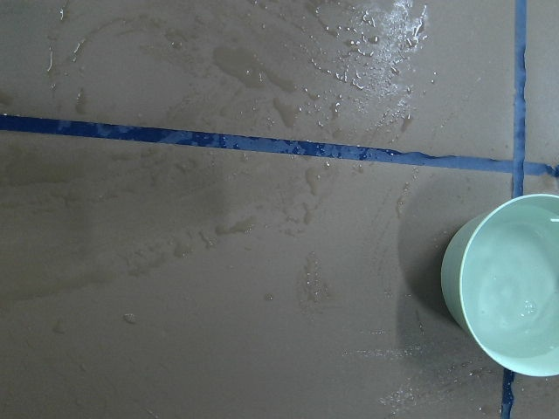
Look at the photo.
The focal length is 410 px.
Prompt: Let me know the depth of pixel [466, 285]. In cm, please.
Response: Roughly 29.8 centimetres from the viewpoint.

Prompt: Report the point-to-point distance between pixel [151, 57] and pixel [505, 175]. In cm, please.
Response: I'd say 27.5 centimetres.

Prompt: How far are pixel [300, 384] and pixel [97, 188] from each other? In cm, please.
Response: That's roughly 19.4 centimetres.

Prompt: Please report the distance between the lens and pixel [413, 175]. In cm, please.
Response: It's about 30.3 centimetres away.

